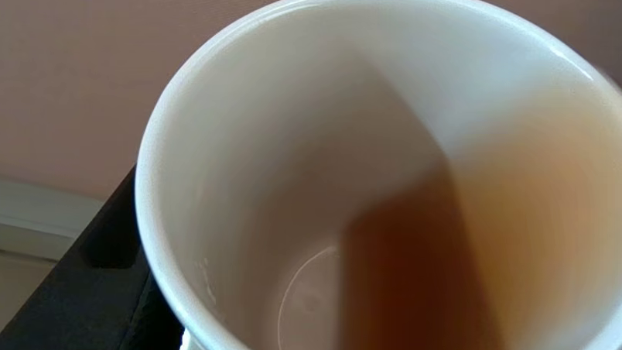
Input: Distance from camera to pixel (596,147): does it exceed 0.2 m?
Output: No
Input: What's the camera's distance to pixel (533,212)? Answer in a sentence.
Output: Pixel (533,212) sits about 0.116 m away.
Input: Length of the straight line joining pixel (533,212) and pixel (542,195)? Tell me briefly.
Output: roughly 0.005 m
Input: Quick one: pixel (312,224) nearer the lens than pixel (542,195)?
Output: No
